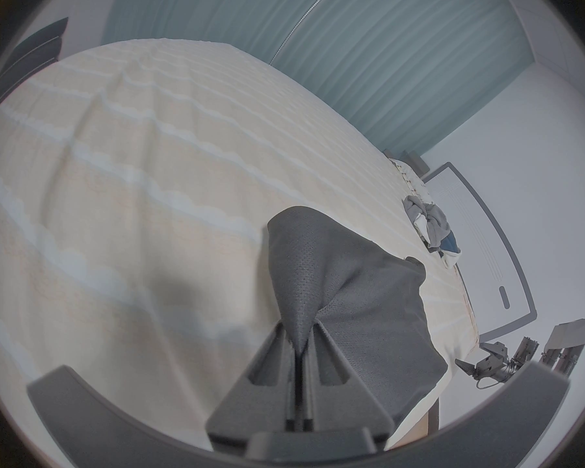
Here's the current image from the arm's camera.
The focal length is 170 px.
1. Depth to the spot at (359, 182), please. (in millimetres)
374
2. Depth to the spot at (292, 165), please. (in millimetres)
230
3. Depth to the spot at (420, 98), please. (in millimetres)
964
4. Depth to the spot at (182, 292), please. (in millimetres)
84
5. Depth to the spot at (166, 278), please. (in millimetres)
83
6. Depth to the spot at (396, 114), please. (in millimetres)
1153
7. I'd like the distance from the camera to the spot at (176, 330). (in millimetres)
72
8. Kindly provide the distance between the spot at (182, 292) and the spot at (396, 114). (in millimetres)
1820
